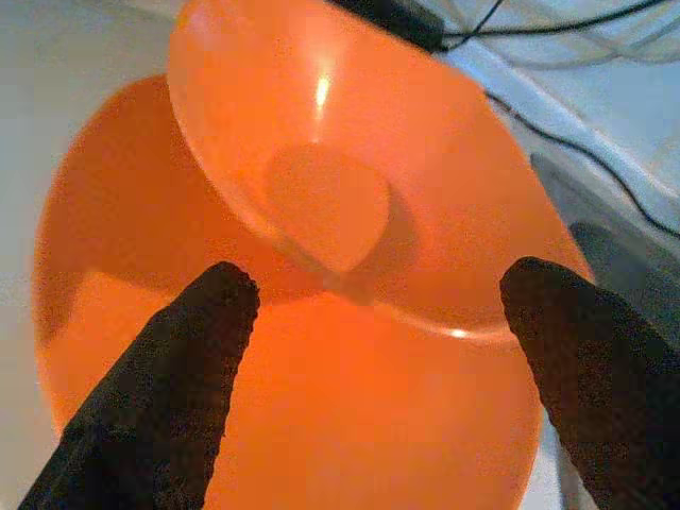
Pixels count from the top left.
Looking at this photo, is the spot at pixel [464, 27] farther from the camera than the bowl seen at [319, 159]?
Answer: Yes
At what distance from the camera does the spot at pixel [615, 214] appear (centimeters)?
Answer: Around 47.9 centimeters
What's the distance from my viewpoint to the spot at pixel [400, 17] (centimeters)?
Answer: Around 39.9 centimeters
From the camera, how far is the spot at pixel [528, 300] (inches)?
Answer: Around 3.7 inches
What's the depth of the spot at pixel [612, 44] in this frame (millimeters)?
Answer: Around 396 millimeters
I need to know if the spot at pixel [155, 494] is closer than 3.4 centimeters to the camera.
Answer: No
